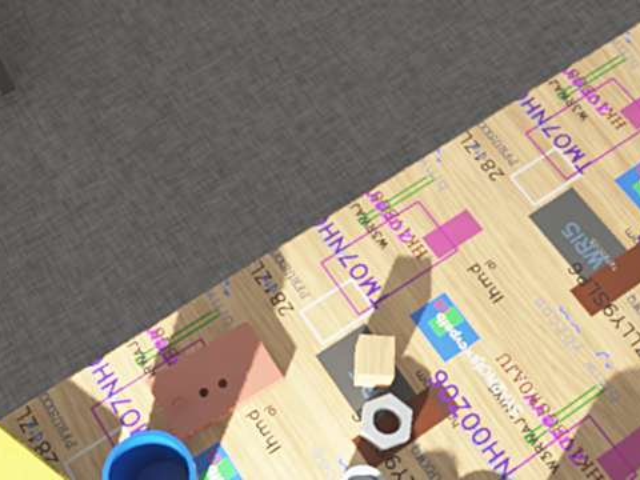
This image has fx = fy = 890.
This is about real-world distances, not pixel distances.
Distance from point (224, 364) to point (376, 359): 0.128 m
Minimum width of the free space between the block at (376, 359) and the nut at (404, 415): 0.010 m
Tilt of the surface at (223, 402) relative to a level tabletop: 0 deg
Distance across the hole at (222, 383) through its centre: 0.008 m
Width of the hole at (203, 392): 0.008 m
